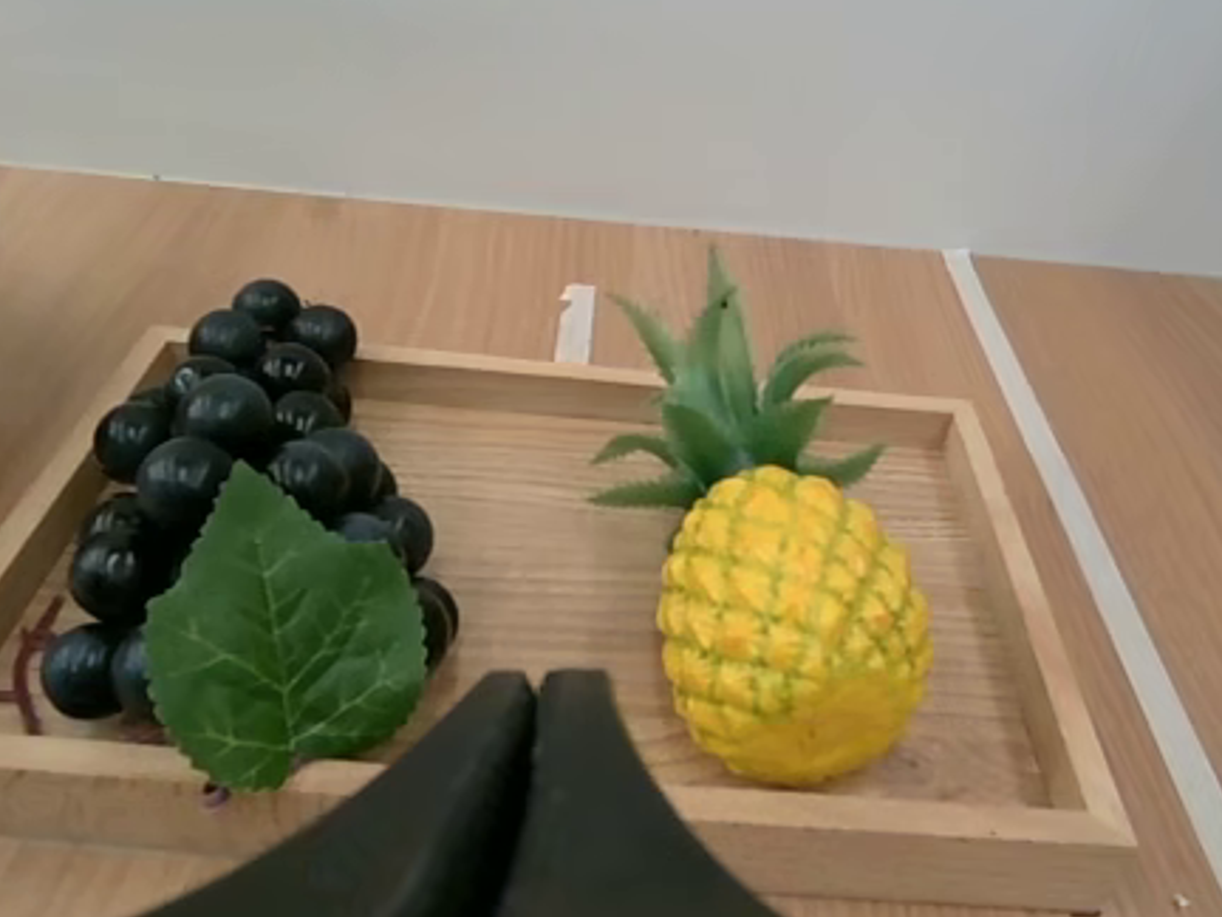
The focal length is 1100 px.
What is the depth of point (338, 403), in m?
0.32
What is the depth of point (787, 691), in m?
0.21
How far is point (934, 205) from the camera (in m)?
0.48
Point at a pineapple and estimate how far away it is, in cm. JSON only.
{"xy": [796, 649], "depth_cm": 21.4}
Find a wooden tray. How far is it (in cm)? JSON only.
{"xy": [991, 805], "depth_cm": 24.8}
